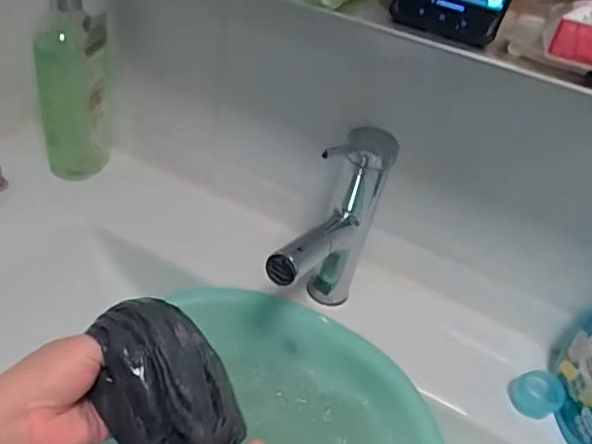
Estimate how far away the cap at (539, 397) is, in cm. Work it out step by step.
Opposite edges: (507, 393), (565, 393)
Physical span ≈ 5.7 cm
Span in the image = 565 − 507 = 58 px
Focal length ≈ 570 px
Depth = focal length × physical span ÷ span in the image = 570 × 5.7 ÷ 58 = 56.0 cm
